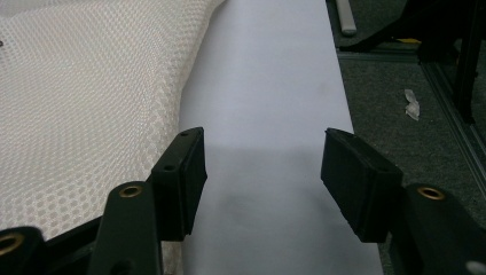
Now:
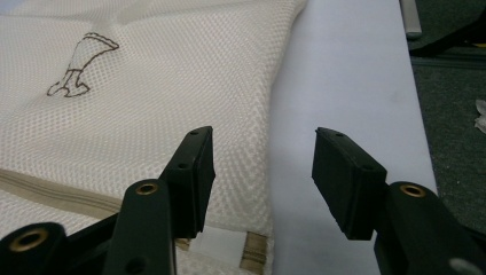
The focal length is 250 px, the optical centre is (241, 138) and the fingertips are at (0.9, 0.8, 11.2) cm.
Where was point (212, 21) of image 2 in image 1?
[117, 10]
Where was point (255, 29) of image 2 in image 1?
[163, 18]
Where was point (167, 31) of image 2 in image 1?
[64, 24]
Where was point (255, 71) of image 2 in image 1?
[158, 67]
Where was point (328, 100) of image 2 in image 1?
[253, 95]
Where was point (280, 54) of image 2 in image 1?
[192, 46]
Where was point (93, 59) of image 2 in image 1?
out of view
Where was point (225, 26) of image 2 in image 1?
[131, 17]
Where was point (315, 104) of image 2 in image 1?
[239, 100]
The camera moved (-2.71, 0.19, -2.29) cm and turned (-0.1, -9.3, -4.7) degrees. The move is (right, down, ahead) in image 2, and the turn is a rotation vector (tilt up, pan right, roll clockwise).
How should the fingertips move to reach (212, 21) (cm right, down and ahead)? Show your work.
Match in image 1: (117, 10)
Lens distortion: small
Without the rotation = (117, 10) rotated by (0.1, 9.3, 4.7) degrees = (174, 10)
Shift in x = 174 − 212 = -38 px
Pixels from centre = 174 − 241 = -67 px
Depth = (focal length × move right − pixels from centre × move ahead) ÷ shift = (250 × (-2.71) − (-67) × (-2.29)) ÷ (-38) = (-677.5 − 153.43) ÷ (-38) = -830.93 ÷ (-38) = 21.9 cm
Right of the camera = (x − centre x) × depth ÷ focal length = (212 − 241) × 21.9 ÷ 250 = -2.5 cm
Down from the camera = (y − centre y) × depth ÷ focal length = (21 − 138) × 21.9 ÷ 250 = -10.2 cm
From the fingertips = (right, down, depth) − fingertips = (-2.5, -10.2, 21.9) − (0.9, 0.8, 11.2) = (-3.4, -11.0, 10.7) cm
Between the fingers? no
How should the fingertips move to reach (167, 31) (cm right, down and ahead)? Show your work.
Match in image 1: (64, 24)
Lens distortion: small
Without the rotation = (64, 24) rotated by (0.1, 9.3, 4.7) degrees = (128, 22)
Shift in x = 128 − 167 = -39 px
Pixels from centre = 128 − 241 = -113 px
Depth = (focal length × move right − pixels from centre × move ahead) ÷ shift = (250 × (-2.71) − (-113) × (-2.29)) ÷ (-39) = (-677.5 − 258.77) ÷ (-39) = -936.27 ÷ (-39) = 24.0 cm
Right of the camera = (x − centre x) × depth ÷ focal length = (167 − 241) × 24.0 ÷ 250 = -7.1 cm
Down from the camera = (y − centre y) × depth ÷ focal length = (31 − 138) × 24.0 ÷ 250 = -10.3 cm
From the fingertips = (right, down, depth) − fingertips = (-7.1, -10.3, 24.0) − (0.9, 0.8, 11.2) = (-8.0, -11.1, 12.8) cm
Between the fingers? no
